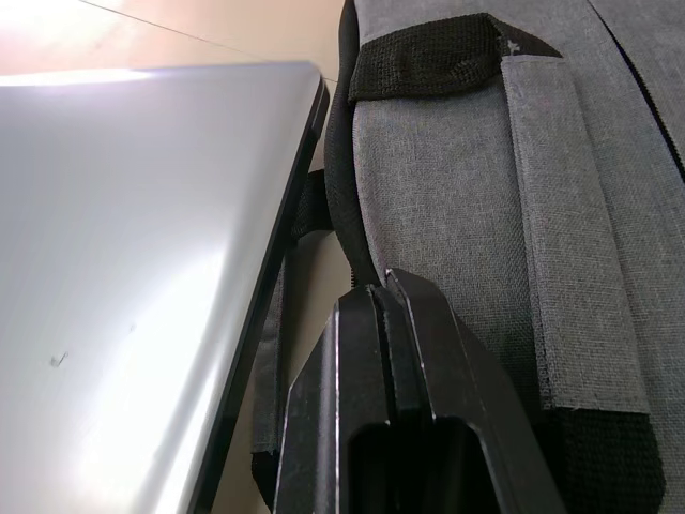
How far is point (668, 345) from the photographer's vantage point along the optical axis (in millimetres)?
85

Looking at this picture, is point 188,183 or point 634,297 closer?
point 634,297

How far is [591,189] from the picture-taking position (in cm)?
9.6

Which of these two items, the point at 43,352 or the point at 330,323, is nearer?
the point at 330,323

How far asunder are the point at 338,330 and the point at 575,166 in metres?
0.071

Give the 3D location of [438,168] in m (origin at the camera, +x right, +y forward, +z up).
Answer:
(0.026, 0.115, 0.023)

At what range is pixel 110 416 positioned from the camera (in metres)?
0.095

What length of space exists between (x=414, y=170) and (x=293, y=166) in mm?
35

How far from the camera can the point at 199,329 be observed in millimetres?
103

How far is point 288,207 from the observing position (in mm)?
119

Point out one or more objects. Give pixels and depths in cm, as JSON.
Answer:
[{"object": "strap handle", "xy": [557, 213], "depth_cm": 9.2}]

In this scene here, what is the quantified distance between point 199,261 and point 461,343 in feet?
0.244

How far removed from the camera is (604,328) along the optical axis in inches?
3.16

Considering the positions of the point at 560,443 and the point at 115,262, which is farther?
the point at 115,262

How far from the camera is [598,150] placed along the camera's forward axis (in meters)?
0.108

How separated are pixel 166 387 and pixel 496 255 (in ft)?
0.269

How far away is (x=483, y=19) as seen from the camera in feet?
0.422

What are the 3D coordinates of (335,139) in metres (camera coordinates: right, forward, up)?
(-0.002, 0.128, 0.035)
